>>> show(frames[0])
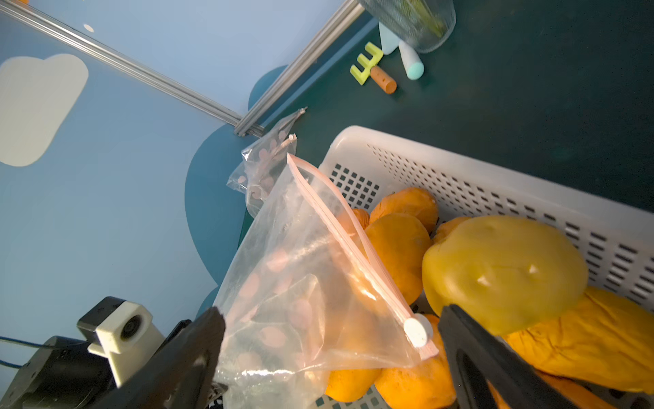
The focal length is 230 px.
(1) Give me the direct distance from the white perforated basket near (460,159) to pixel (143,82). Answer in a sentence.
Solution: The white perforated basket near (460,159) and pixel (143,82) are 93.3 cm apart.
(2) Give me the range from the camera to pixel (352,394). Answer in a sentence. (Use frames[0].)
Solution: The distance between the lens and pixel (352,394) is 19.2 cm.
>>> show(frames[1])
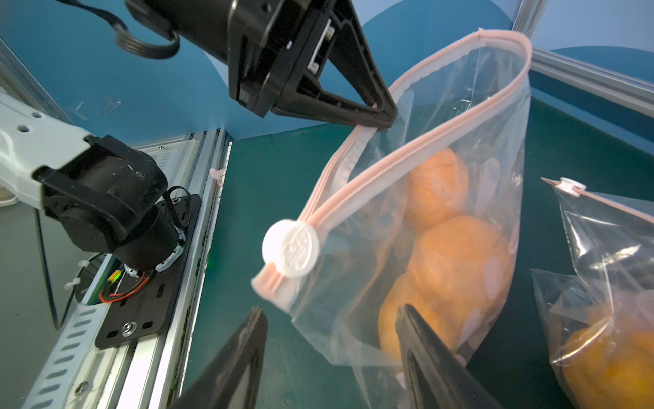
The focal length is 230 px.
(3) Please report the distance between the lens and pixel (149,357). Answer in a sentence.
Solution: Relative to the camera, pixel (149,357) sits at a depth of 23.9 cm.
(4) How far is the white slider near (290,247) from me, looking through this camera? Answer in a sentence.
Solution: The estimated depth of the white slider near (290,247) from the camera is 9.0 cm.
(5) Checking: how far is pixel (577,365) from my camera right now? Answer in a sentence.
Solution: From the lens, pixel (577,365) is about 17.9 cm away.
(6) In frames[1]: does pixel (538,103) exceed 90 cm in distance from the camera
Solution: No.
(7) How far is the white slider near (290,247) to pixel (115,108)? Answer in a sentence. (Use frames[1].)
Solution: Between the white slider near (290,247) and pixel (115,108), the distance is 62.6 cm.
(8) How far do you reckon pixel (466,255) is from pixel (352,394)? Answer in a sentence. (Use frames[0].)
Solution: The real-world distance between pixel (466,255) and pixel (352,394) is approximately 14.6 cm.
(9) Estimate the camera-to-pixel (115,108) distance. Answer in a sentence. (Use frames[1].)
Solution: Pixel (115,108) sits 49.2 cm from the camera.
